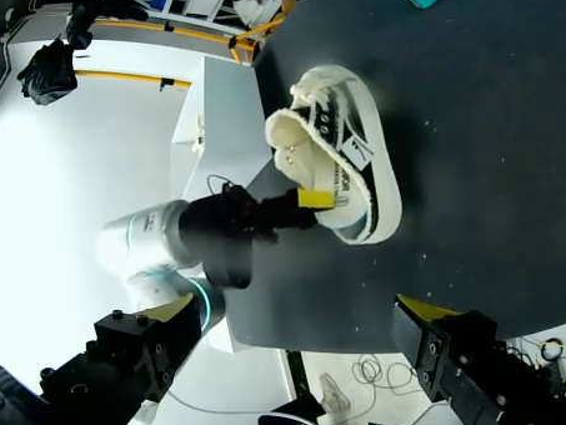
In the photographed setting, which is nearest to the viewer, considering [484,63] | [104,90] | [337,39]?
[484,63]

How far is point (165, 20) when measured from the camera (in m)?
1.67

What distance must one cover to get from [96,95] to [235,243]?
199.7cm

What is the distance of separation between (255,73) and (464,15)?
1.720ft

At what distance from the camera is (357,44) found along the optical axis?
1.055 feet

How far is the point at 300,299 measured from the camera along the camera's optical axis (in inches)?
17.28

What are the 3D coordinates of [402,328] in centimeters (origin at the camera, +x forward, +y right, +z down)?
(8.4, 4.4, 4.3)

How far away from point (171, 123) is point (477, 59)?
75.72 inches

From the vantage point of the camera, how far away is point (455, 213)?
0.724ft

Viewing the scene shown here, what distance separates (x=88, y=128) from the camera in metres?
1.38

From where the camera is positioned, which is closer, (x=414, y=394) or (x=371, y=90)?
(x=371, y=90)

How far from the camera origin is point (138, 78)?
119.6cm

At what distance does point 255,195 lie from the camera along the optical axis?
1.912ft

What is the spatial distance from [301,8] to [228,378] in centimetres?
179.9

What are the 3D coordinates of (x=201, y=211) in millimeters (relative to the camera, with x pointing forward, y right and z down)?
(309, -98, -1)

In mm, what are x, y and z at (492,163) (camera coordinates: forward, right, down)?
(184, 194, -46)

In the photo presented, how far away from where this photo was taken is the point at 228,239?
283 mm

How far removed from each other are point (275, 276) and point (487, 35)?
517mm

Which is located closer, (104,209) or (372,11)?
(372,11)

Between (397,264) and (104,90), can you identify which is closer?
(397,264)

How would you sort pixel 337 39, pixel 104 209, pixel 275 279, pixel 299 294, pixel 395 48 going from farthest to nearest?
pixel 104 209, pixel 275 279, pixel 299 294, pixel 337 39, pixel 395 48

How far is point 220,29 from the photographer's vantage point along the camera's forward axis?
1.92 meters

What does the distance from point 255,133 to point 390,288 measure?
15.35 inches
